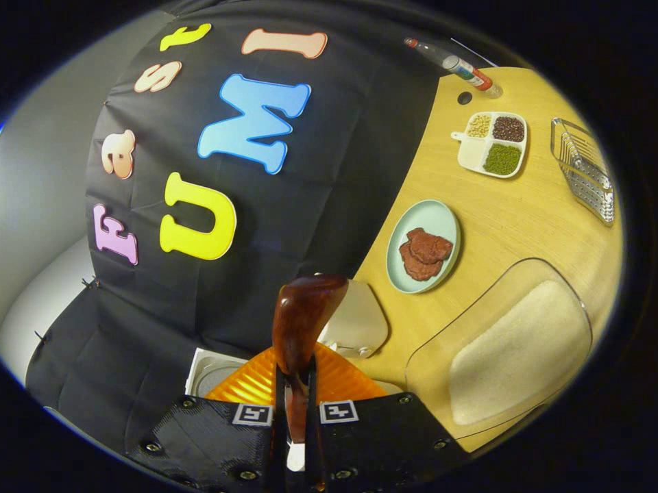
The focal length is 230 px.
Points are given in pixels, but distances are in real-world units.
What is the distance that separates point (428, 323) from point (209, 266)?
2.420 feet

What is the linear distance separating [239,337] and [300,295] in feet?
3.304

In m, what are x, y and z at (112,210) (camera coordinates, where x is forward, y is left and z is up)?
(0.576, 0.907, 0.186)

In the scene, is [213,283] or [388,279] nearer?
[388,279]

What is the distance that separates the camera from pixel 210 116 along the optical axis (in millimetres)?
499

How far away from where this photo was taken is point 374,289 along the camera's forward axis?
23.53 inches

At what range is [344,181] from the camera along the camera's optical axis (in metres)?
0.637

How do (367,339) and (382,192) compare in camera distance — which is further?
(382,192)

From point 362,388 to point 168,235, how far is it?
0.836 m

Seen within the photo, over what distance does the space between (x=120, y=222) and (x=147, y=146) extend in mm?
394

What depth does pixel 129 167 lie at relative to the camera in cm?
52.5

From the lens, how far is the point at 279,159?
0.592m

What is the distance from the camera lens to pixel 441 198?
431 millimetres

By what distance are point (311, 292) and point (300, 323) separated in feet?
0.051

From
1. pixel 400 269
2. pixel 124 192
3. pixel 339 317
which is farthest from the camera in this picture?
pixel 124 192

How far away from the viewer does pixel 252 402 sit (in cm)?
6.3

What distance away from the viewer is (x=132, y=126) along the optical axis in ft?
1.471

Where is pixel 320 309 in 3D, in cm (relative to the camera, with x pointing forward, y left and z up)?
(8.2, 0.3, -2.7)

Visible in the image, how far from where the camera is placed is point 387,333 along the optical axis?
0.437 meters

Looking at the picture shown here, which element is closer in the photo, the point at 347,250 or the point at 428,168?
the point at 428,168

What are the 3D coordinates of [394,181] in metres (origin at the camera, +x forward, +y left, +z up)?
(0.643, -0.211, 0.227)

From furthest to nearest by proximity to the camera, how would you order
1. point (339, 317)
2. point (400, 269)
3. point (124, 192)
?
1. point (124, 192)
2. point (400, 269)
3. point (339, 317)

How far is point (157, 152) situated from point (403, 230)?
0.832m
